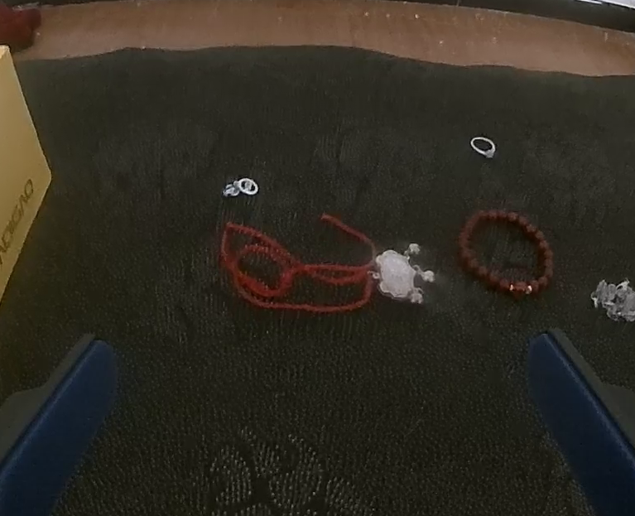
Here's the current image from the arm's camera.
<question>How big is the depth gap between the spot at (382, 229) and the spot at (242, 460)? In centimeters, please. Digits only.</question>
<answer>9.1</answer>
<question>Using depth, how far is the spot at (382, 229) from the spot at (242, 460)? In centimeters, please. Digits only.</question>
<answer>16.5</answer>
<question>what is distance of the spot at (37, 41) to the camera
In centimeters, please. Digits only.</question>
<answer>126.7</answer>
